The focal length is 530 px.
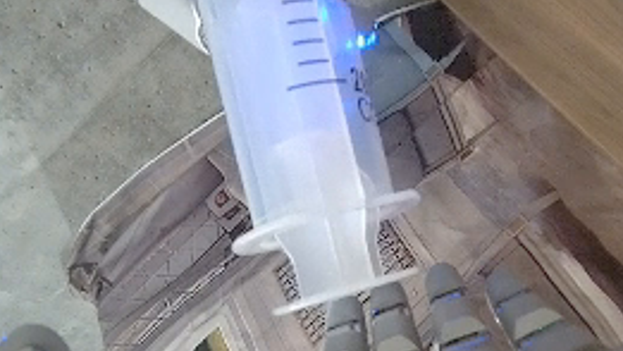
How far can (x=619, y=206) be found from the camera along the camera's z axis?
0.592 meters

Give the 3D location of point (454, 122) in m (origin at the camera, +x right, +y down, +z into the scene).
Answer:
(0.218, -0.068, 0.812)

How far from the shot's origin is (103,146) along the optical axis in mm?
1030

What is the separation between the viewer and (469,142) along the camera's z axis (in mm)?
789

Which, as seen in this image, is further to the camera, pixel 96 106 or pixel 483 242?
pixel 96 106

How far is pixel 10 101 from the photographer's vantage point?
0.930 m

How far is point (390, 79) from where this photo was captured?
942 mm

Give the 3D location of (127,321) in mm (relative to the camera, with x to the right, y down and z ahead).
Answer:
(-353, 263, 1029)

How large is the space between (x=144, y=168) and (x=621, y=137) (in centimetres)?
83.4

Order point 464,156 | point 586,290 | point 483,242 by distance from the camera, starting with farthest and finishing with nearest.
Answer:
point 464,156 > point 483,242 > point 586,290

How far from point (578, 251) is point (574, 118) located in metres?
0.178

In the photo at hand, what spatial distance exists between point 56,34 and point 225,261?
40.9 centimetres

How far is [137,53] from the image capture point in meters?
0.962

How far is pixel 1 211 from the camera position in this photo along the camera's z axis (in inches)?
40.31

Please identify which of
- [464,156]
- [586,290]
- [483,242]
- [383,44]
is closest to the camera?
[586,290]

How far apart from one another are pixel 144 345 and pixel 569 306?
73.5 cm

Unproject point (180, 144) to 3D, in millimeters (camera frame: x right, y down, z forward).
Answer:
(-246, -46, 1067)

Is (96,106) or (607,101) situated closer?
(607,101)

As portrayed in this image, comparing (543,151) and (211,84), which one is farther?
(211,84)

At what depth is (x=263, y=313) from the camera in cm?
82.8

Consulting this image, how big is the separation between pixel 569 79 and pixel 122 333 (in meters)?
0.857

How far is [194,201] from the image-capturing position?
104.2 centimetres

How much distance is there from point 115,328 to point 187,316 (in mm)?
205
